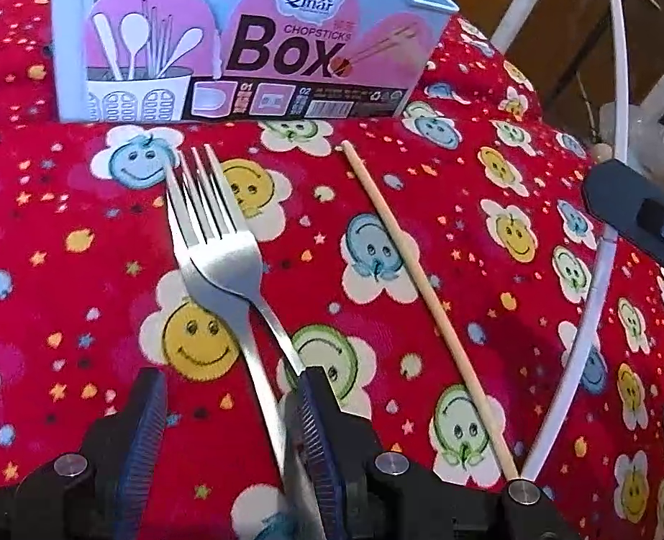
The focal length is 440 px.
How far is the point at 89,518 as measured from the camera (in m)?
0.06

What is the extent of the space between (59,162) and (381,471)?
0.15 m

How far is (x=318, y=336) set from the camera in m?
0.15

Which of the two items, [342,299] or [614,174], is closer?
[614,174]

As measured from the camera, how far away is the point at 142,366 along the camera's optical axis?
120 mm

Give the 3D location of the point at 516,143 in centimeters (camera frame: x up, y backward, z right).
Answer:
(8.1, -26.9, 12.6)

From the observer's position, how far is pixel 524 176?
0.839 feet

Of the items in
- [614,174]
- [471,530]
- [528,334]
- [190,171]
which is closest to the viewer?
[471,530]

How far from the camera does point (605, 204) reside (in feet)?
0.39

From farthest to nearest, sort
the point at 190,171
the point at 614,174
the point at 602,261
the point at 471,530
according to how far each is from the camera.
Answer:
the point at 190,171
the point at 602,261
the point at 614,174
the point at 471,530

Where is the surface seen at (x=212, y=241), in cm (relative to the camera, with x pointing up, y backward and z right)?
(0.9, -14.1, -3.9)

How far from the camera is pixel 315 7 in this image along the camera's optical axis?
158 millimetres

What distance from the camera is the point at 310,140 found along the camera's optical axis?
0.648ft

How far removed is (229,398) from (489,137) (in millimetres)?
223

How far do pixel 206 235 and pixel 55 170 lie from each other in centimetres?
6.6

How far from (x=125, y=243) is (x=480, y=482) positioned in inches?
5.82

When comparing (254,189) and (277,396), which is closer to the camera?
(277,396)

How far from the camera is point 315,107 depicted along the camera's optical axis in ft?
0.68

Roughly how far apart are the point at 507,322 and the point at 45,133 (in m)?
0.21

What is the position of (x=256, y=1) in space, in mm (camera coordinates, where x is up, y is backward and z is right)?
(102, -145, -24)

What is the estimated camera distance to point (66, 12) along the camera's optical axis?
0.12 metres

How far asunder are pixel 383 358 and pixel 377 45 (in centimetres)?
13.9
